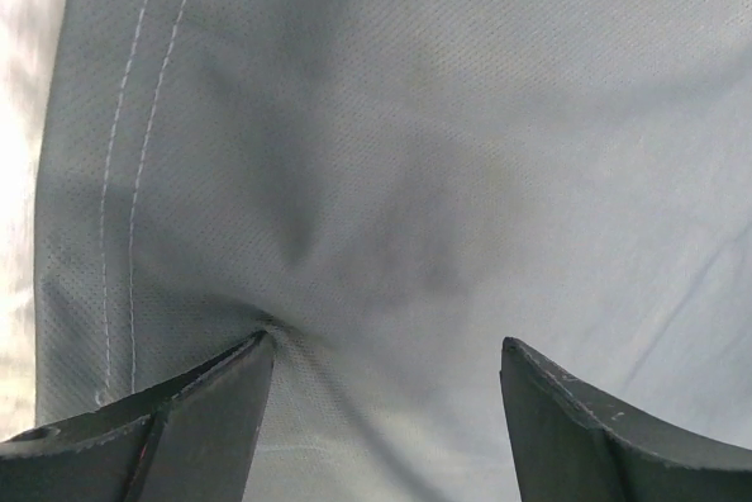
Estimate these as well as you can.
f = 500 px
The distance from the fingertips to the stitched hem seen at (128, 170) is 8.1 centimeters.
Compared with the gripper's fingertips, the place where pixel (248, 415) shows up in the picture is lower.
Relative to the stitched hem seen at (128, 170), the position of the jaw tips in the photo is lower.
